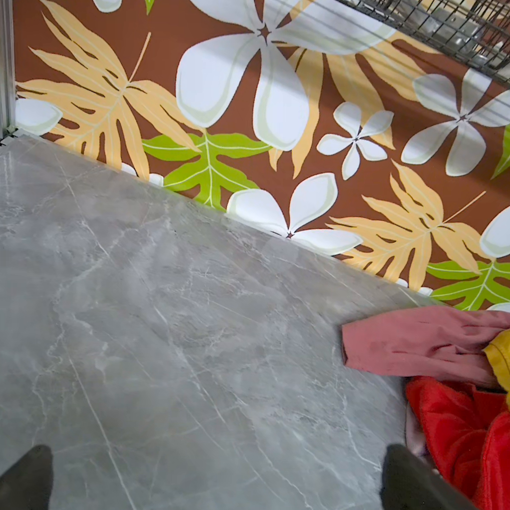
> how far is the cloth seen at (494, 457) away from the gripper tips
around 31.5 centimeters
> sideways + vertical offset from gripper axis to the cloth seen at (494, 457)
23.6 centimeters to the right / 16.7 centimeters down
